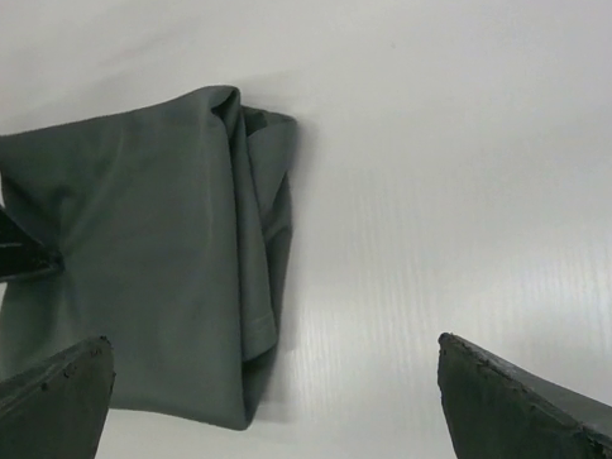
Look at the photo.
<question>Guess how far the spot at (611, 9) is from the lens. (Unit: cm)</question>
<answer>29.3</answer>
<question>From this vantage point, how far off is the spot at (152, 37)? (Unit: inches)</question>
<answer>16.5</answer>
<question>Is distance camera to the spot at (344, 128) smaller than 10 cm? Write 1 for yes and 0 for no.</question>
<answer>0</answer>
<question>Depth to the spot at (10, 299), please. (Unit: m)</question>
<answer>0.402</answer>
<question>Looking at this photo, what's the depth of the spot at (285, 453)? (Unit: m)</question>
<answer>0.316</answer>
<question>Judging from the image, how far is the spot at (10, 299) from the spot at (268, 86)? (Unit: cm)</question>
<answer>24.9</answer>
